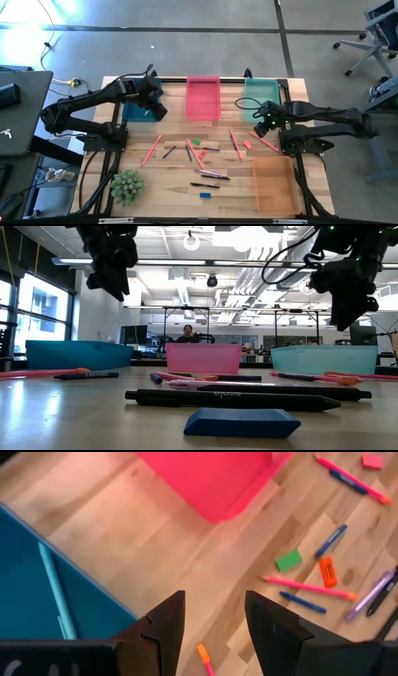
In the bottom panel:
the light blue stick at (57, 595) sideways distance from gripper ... Left by 17.8 cm.
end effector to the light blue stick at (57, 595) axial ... 11.1 cm.
